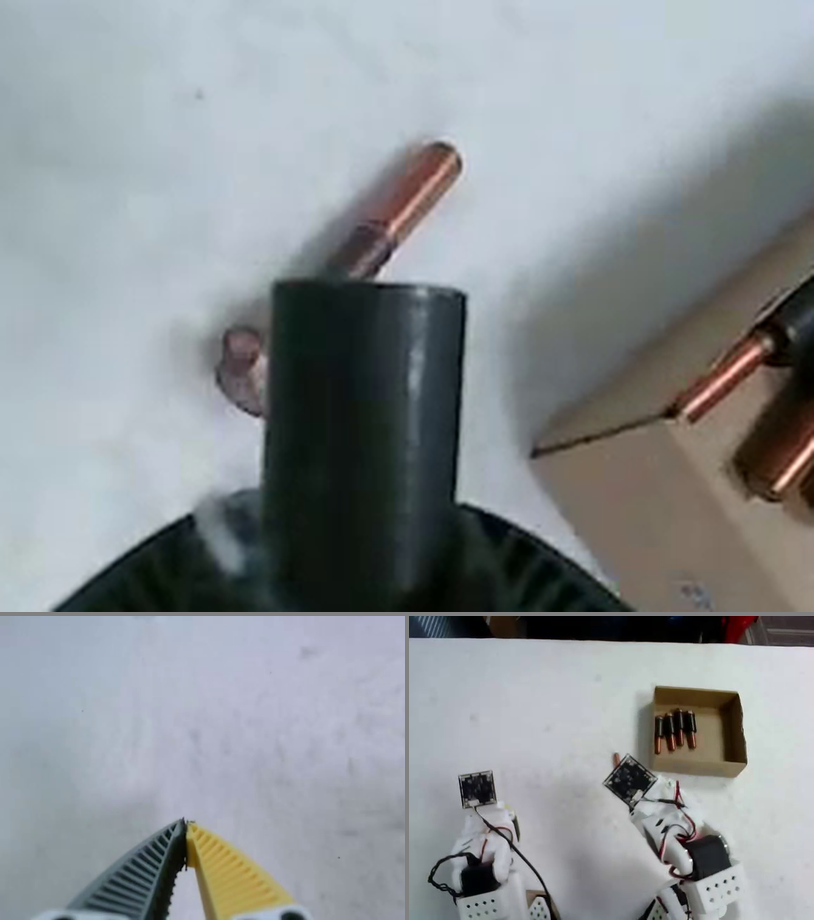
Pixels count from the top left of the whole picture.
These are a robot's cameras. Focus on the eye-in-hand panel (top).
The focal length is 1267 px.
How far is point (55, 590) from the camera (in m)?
0.226
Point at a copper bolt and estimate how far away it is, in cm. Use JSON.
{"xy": [358, 243], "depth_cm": 25.4}
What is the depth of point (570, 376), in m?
0.270
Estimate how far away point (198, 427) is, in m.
0.242
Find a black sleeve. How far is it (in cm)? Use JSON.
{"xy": [358, 438], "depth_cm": 12.1}
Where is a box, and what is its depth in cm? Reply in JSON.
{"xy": [734, 523], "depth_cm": 21.7}
